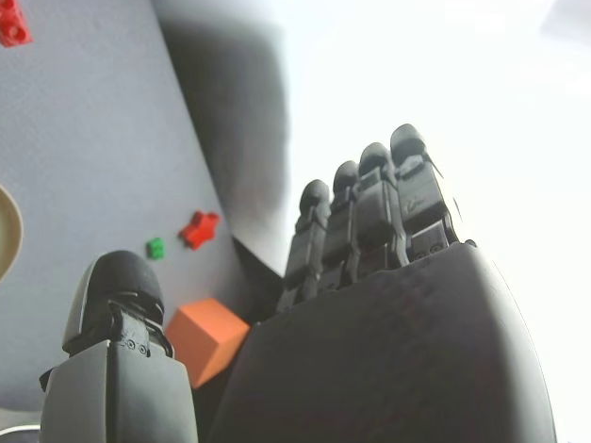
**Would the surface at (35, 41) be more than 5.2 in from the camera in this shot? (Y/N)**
Y

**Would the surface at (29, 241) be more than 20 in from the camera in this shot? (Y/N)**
N

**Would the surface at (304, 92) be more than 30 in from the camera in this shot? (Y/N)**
N

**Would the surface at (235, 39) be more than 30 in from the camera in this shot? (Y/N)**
N

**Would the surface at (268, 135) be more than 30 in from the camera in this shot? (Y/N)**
N

